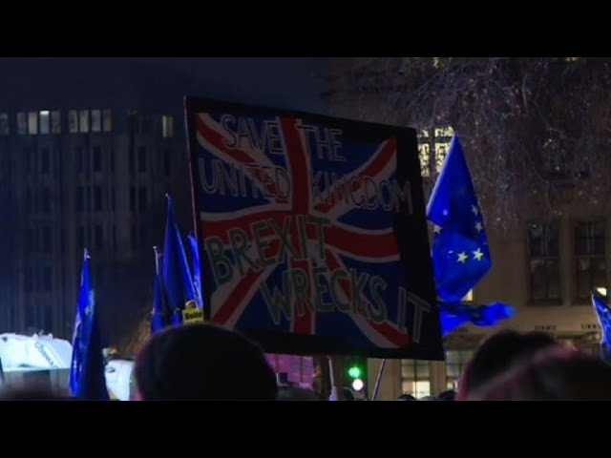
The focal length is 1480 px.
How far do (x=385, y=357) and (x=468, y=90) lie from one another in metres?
15.1

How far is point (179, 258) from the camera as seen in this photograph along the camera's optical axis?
663 inches

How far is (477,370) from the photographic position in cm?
362

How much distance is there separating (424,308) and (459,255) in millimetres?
3113

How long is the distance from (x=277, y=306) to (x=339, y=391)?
103 cm

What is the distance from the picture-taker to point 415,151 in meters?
7.63

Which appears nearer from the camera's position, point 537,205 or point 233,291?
point 233,291

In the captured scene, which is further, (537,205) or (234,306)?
(537,205)

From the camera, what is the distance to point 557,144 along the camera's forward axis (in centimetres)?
2425

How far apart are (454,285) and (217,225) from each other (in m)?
3.87

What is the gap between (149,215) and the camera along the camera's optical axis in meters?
76.6

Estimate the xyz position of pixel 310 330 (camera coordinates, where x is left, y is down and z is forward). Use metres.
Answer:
(-0.02, 0.48, 6.91)

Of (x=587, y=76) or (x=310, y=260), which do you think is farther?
(x=587, y=76)

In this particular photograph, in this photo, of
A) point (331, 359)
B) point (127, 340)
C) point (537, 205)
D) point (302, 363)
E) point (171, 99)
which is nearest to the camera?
point (331, 359)

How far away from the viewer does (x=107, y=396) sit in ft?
41.0

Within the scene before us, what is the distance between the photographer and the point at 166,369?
10.4ft

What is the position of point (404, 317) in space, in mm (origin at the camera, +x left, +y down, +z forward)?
(-486, 434, 7266)

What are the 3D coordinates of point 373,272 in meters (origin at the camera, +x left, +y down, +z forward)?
(-0.33, 0.21, 7.21)

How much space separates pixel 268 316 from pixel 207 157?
30.7 inches

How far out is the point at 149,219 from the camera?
74750 mm

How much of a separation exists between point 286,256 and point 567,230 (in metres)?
25.4

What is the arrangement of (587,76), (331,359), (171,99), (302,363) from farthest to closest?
(171,99)
(587,76)
(302,363)
(331,359)

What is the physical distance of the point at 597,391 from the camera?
107 inches
